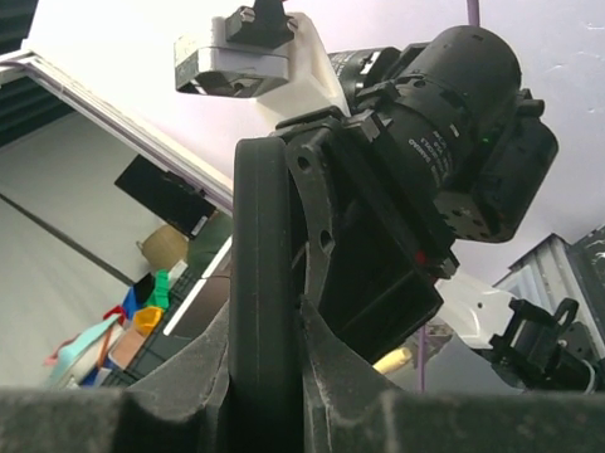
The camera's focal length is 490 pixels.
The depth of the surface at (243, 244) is 10.1 cm.
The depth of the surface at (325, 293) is 19.9 cm.
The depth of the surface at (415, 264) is 21.3 cm.
